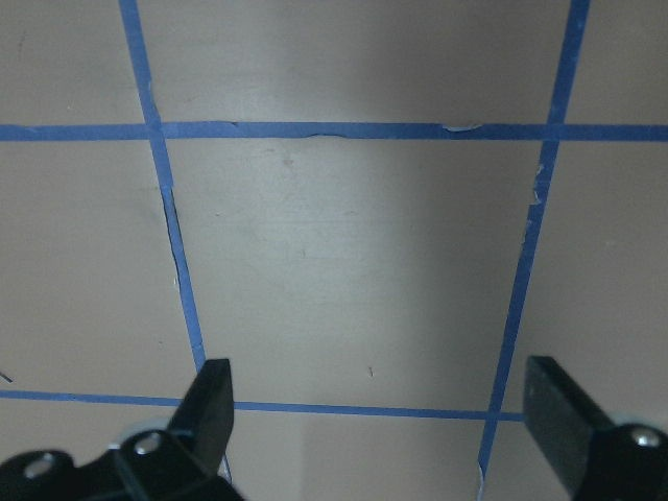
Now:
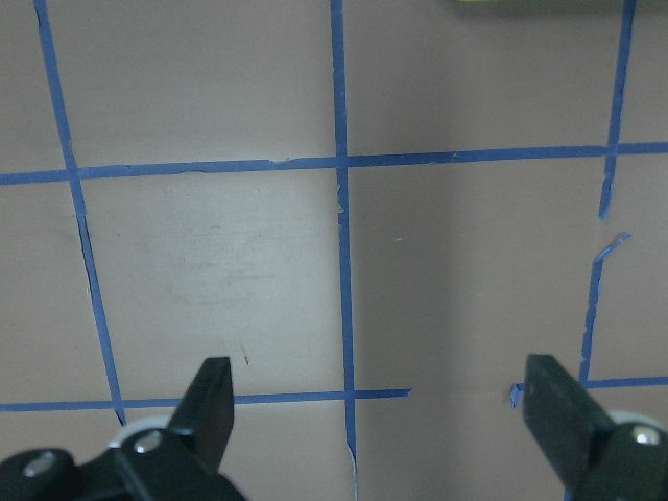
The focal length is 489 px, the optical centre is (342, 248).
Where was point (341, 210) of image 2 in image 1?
[537, 200]
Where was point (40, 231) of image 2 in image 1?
[111, 204]
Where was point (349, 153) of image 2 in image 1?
[567, 120]
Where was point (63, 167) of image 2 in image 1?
[141, 120]
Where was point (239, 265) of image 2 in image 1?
[378, 263]
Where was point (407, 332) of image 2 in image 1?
[587, 356]
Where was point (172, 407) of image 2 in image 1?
[274, 412]
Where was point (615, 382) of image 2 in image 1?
out of view
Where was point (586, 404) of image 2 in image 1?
on the gripper
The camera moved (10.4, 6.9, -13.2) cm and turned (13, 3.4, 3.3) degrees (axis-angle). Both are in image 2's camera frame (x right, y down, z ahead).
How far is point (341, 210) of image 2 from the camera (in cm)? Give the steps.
In image 1: (537, 200)
Lens distortion: small
Corrected for the turn = (537, 200) rotated by (-13, -3.4, -3.3) degrees = (504, 301)
Shift in x = 504 - 341 = 163 px
Pixels from centre = 504 - 342 = 162 px
Depth = (focal length * move right - pixels from centre * move ahead) / shift = (489 * 10.4 - 162 * (-13.2)) / 163 = (5085.6 - (-2138.4)) / 163 = 7224 / 163 = 44.3 cm
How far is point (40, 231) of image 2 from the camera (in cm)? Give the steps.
In image 1: (111, 204)
Lens distortion: small
Corrected for the turn = (111, 204) rotated by (-13, -3.4, -3.3) degrees = (73, 331)
Shift in y = 331 - 231 = 100 px
Pixels from centre = 331 - 248 = 83 px
Depth = (focal length * move down - pixels from centre * move ahead) / shift = (489 * 6.9 - 83 * (-13.2)) / 100 = (3374.1 - (-1095.6)) / 100 = 4469.7 / 100 = 44.7 cm
